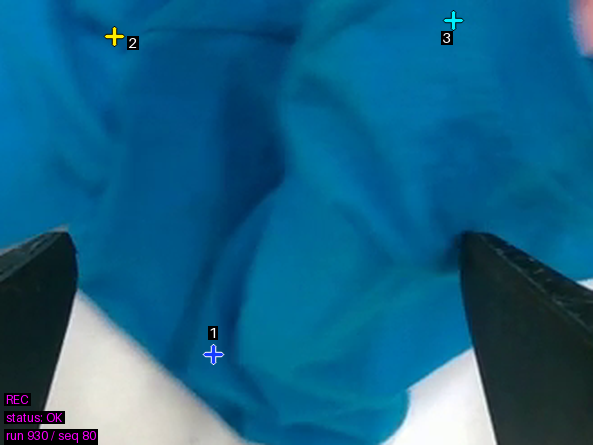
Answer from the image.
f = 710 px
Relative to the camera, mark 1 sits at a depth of twenty-five centimetres.
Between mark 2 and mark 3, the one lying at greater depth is mark 2.
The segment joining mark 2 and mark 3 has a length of thirteen centimetres.
